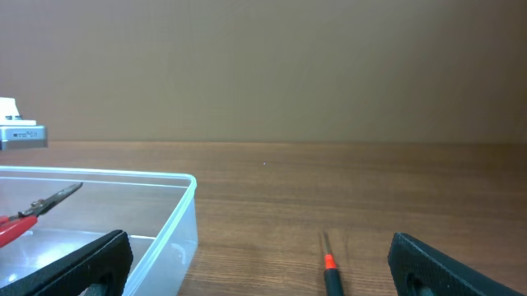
How far are the fingers' ends from the pliers?
1: 0.313 metres 2: 0.456 metres
1
what's the side-to-side gap from the fingers to the container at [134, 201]
1: right 0.163 metres 2: left 0.163 metres
2
How far away from the viewer does the container sit?
1: 0.340 metres 2: 0.236 metres
1
